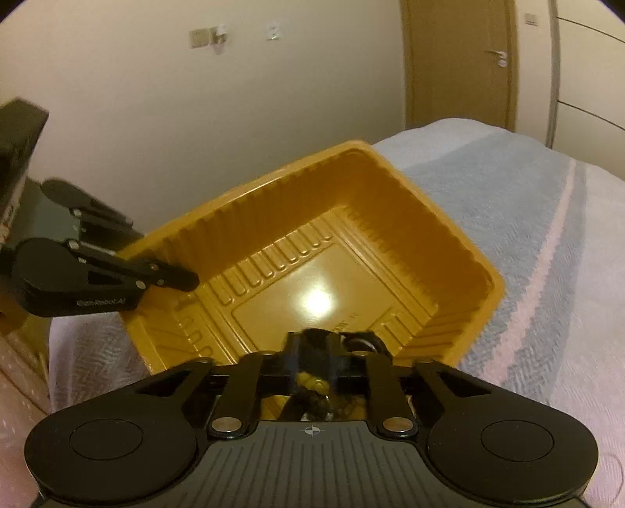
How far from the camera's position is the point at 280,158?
5.086 feet

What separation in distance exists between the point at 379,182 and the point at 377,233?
2.05 inches

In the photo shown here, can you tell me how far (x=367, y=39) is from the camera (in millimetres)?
1478

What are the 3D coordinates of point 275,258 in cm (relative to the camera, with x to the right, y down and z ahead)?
(-3.1, -0.9, 25.6)

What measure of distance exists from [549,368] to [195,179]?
143.8 cm

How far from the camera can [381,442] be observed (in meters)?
0.05

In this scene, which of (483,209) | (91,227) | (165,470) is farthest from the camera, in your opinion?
(483,209)

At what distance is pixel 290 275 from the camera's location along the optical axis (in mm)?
251

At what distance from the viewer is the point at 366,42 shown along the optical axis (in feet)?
4.87

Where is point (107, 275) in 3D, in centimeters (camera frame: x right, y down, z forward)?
(-11.5, 0.4, 13.5)

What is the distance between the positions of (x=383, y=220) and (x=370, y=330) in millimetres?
113

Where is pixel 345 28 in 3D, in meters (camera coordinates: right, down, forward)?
(0.215, -1.485, 1.329)

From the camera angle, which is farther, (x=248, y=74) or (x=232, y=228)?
(x=248, y=74)

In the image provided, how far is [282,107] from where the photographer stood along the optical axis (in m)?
1.39

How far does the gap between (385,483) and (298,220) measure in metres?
0.25

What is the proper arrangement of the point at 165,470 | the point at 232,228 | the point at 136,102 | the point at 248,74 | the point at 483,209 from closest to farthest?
1. the point at 165,470
2. the point at 232,228
3. the point at 483,209
4. the point at 136,102
5. the point at 248,74

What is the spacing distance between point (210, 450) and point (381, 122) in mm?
2300

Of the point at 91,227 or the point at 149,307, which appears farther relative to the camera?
the point at 149,307

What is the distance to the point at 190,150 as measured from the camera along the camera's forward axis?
3.891 feet

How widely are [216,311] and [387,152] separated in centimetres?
57.4

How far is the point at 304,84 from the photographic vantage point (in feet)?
4.55

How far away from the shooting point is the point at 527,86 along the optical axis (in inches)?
48.44

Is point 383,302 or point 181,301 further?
point 383,302
